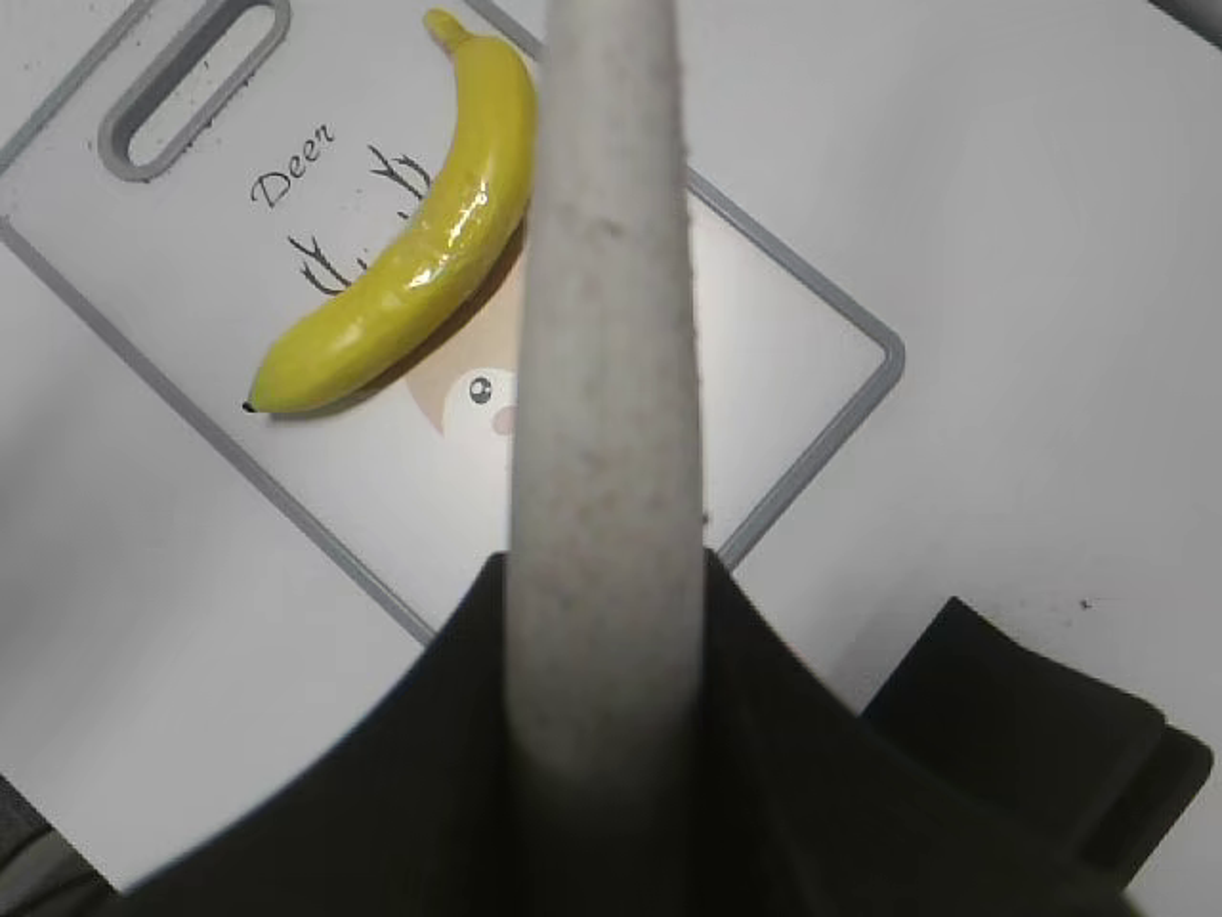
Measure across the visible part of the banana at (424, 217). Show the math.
Physical size ≈ 16.2 cm
Edges: (340, 398), (507, 44)
Size in pixels = √((507 - 340)² + (398 - 44)²) = 391 px
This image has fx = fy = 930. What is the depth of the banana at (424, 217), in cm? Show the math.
Distance from the camera = focal length · physical size / size in pixels = 930 · 16.2 / 391 = 38.5 cm
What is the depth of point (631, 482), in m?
0.082
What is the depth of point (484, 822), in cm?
7.3
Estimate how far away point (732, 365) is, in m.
0.384
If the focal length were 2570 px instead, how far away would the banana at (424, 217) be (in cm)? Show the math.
Distance from the camera = focal length · physical size / size in pixels = 2570 · 16.2 / 391 = 106.5 cm
